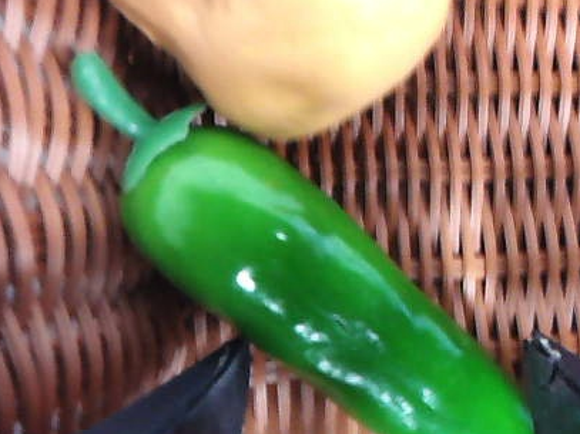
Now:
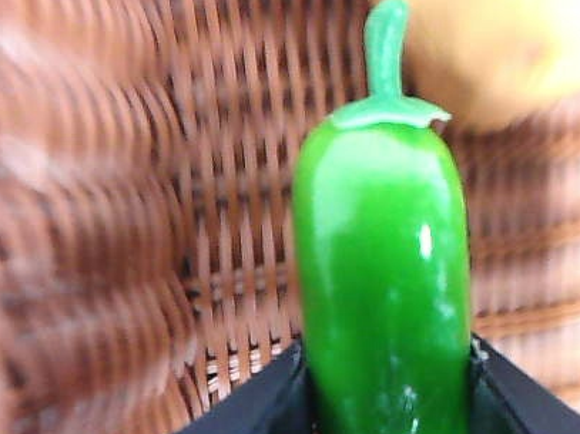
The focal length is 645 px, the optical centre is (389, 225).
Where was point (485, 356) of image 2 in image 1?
on the gripper
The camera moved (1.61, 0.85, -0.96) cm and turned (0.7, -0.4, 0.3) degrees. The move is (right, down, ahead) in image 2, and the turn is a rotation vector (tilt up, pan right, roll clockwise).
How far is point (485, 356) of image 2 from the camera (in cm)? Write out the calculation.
Match in image 1: it moves with the camera, so can't triangulate
Estimated depth ≈ 11.7 cm
